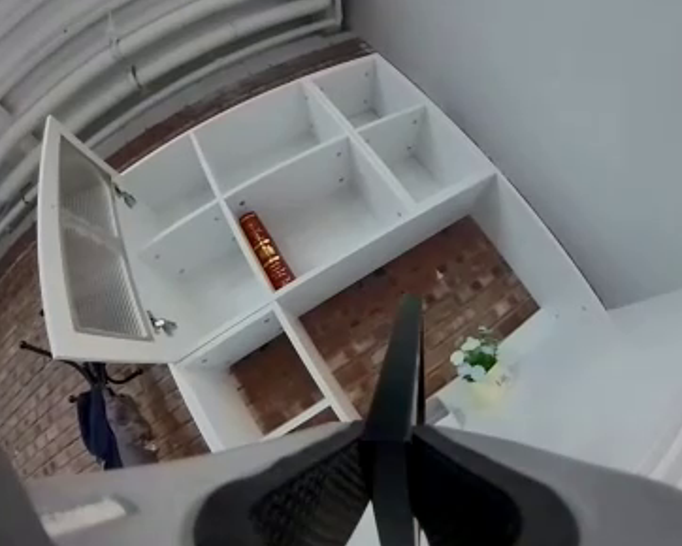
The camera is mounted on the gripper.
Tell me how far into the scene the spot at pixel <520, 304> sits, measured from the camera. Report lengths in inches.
about 35.5 inches
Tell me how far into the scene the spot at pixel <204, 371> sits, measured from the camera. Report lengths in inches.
about 28.0 inches
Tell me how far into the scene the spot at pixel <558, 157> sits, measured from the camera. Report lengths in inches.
about 29.7 inches
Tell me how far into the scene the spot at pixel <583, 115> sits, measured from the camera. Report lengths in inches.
about 23.7 inches
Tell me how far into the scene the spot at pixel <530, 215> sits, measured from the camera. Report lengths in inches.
about 27.3 inches
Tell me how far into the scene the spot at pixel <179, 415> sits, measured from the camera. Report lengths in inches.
about 34.7 inches
